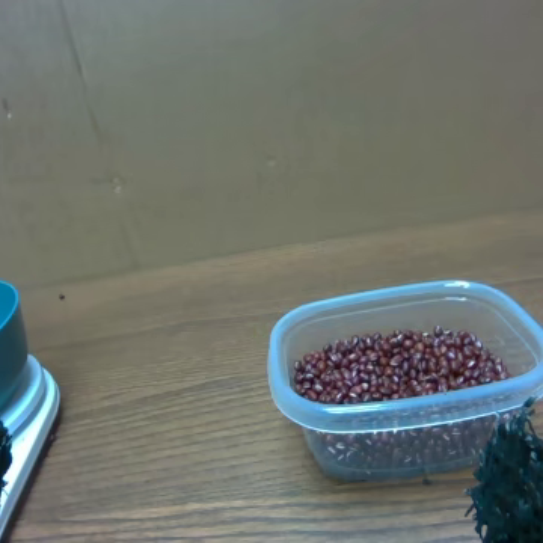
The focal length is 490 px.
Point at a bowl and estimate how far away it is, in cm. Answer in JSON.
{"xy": [406, 438], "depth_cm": 26.2}
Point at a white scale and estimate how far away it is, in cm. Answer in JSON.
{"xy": [30, 409], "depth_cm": 36.6}
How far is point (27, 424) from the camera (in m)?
0.362
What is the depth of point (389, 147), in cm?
57.6
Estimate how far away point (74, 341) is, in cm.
50.8
